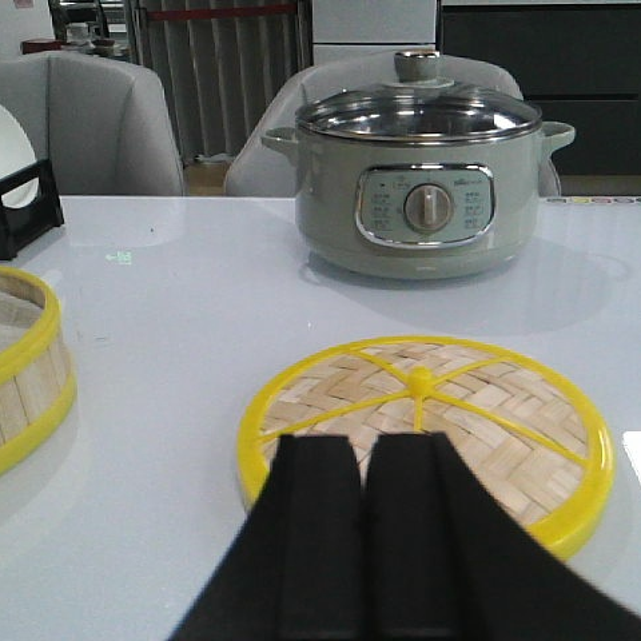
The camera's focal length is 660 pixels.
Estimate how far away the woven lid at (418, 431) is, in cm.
38.5
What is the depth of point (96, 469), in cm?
39.2
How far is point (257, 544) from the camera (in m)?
0.083
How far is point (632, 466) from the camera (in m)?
0.389
